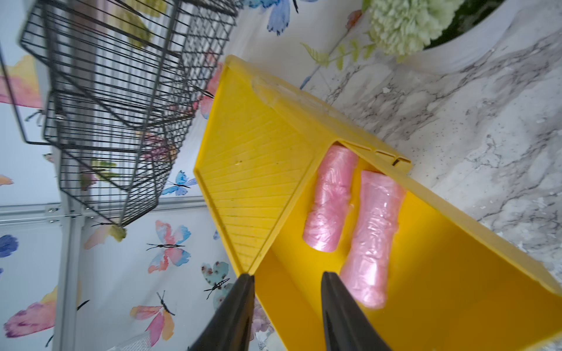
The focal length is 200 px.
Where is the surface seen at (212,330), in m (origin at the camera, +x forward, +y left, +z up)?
(0.064, 0.023, -0.047)

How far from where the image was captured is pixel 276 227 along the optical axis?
181mm

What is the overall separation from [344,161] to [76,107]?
370 millimetres

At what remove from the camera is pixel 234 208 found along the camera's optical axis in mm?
242

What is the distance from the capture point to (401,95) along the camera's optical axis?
0.313 metres

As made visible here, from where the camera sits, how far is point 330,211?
18.9cm

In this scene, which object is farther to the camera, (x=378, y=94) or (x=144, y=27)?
(x=378, y=94)

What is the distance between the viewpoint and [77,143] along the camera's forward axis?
0.325m

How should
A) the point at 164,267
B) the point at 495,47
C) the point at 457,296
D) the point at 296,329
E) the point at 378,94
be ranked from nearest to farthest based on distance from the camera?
the point at 457,296, the point at 296,329, the point at 495,47, the point at 378,94, the point at 164,267

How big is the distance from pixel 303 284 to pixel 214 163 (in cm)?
19.0

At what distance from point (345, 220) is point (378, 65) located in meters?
0.279

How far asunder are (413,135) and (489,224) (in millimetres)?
138

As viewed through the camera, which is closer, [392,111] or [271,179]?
[271,179]

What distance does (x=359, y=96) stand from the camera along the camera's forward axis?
36.2 centimetres

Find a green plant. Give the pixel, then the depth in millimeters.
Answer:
[404, 24], 152 millimeters

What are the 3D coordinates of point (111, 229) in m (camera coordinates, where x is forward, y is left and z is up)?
(0.543, 0.474, -0.143)

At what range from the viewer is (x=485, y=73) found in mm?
245

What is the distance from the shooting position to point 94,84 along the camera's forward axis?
0.270m
